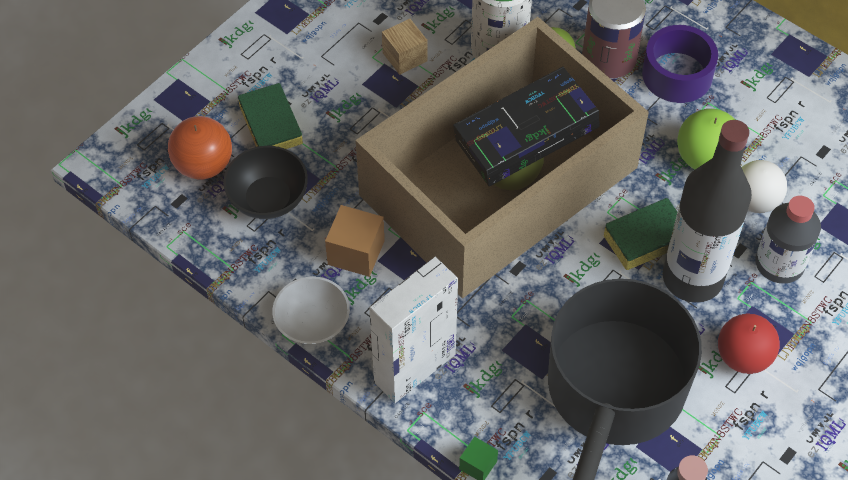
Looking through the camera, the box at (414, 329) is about 167 cm away.
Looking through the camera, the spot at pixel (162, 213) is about 192 cm away.
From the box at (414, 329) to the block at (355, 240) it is 20 cm.
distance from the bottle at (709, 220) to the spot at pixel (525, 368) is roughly 28 cm
